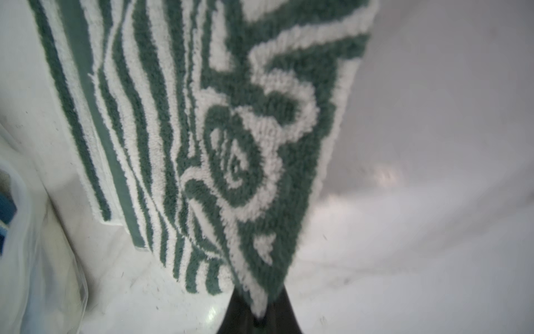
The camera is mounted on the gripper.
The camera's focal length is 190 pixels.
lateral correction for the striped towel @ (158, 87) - left
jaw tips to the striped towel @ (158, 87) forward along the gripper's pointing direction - 4.3 centimetres
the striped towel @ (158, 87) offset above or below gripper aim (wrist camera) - up: 7.9 centimetres
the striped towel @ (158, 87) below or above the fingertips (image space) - above
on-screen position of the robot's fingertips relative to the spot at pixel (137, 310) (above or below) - above
